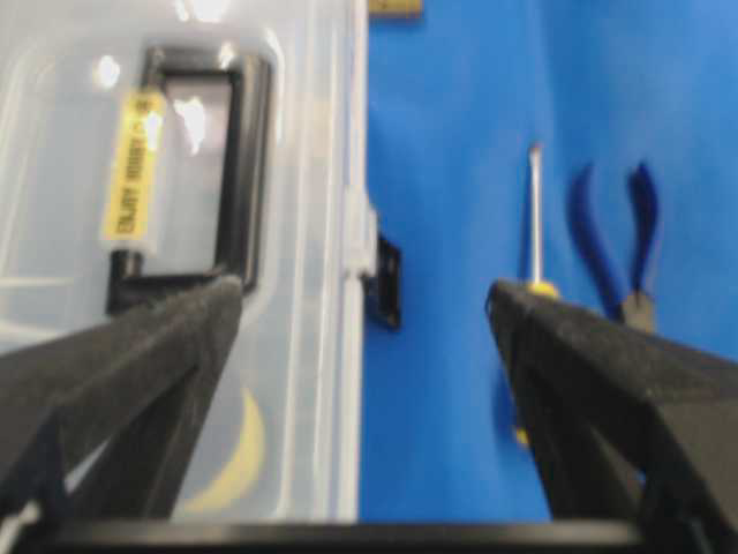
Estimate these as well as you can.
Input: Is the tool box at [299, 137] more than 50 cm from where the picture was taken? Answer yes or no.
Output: no
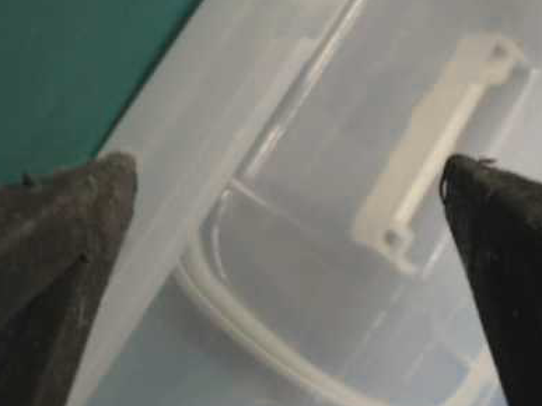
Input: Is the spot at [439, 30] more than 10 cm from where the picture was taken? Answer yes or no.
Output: yes
